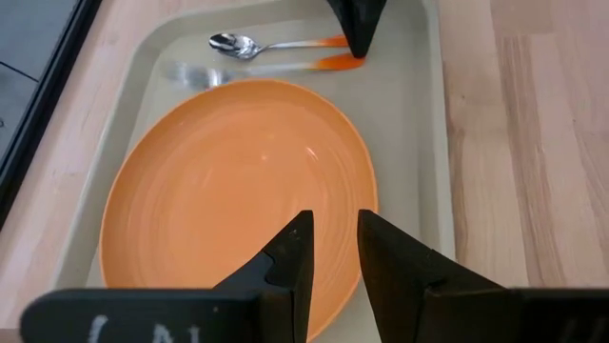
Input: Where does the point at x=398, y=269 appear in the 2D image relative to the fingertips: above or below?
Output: below
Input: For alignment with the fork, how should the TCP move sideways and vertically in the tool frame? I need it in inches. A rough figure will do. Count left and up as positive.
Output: [6, 2]
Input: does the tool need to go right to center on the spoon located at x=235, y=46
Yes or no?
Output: no
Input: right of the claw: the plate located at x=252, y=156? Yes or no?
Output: no
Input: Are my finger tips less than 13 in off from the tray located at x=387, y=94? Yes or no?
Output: yes
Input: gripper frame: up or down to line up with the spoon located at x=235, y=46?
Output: up
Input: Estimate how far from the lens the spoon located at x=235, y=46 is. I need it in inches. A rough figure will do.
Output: 14
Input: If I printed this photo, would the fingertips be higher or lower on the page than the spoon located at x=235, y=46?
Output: lower
